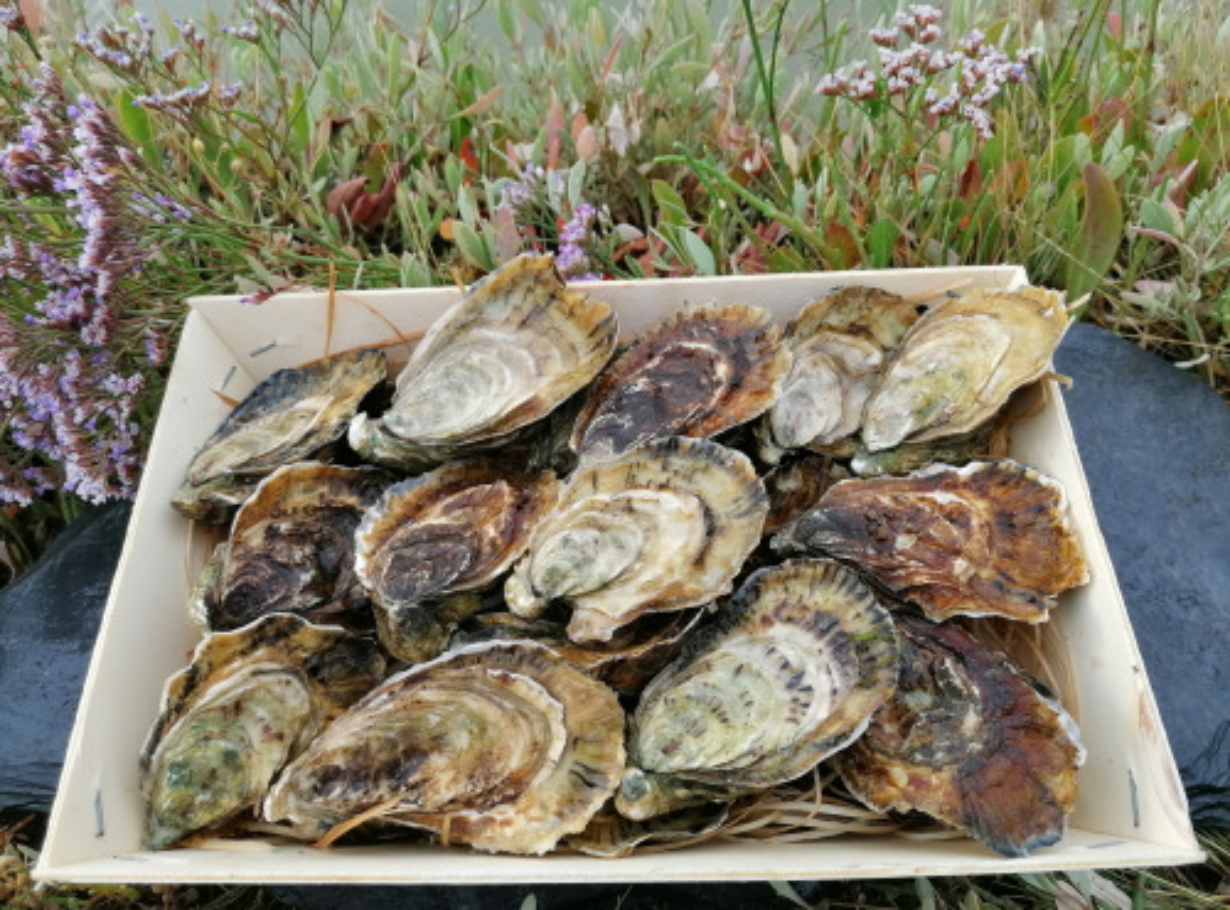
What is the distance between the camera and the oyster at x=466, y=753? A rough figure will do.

The depth is 52cm.

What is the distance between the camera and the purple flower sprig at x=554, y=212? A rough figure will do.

The depth is 73cm.

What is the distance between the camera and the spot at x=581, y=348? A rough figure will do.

The depth is 58cm.

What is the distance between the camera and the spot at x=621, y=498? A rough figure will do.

The depth is 54cm.

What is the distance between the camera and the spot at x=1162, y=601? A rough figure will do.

The depth is 60cm.

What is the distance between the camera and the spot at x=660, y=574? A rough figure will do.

The depth is 53cm.

